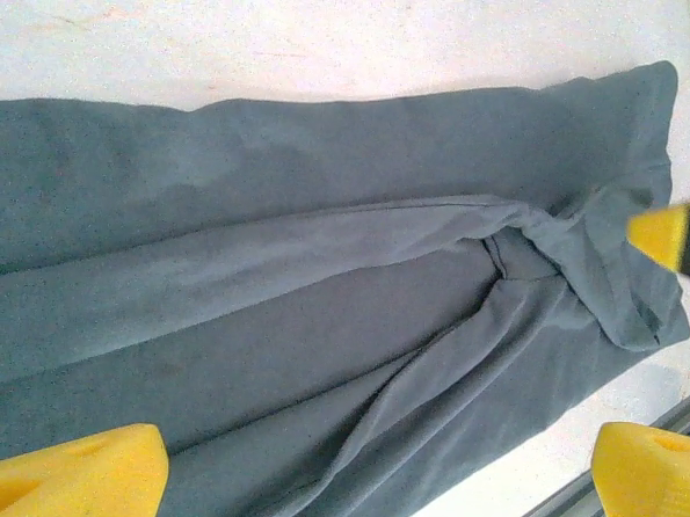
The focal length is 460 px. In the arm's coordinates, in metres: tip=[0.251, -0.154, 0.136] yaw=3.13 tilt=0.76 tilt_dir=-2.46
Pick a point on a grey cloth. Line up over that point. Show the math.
Grey cloth: at (346, 298)
Going straight down, the gripper lands at: (210, 364)
Offset right in the picture ≈ 0.067 m
Offset up in the picture ≈ 0.026 m
Picture right, in the arm's axes = (cos(yaw), sin(yaw)) = (cos(3.13), sin(3.13)) = (-1.000, 0.012)
Picture up, in the arm's axes = (-sin(yaw), cos(yaw)) = (-0.012, -1.000)
Move = offset right · picture right + offset up · picture up = 0.067 · (-1.000, 0.012) + 0.026 · (-0.012, -1.000) = (-0.067, -0.025) m
Target = tip + move = (0.251, -0.154) + (-0.067, -0.025) = (0.184, -0.179) m
Length of the move = √((-0.067)² + (-0.025)²) = 0.072 m
Lined up before moving (within 0.02 m)? 0.072 ≥ 0.02, so no
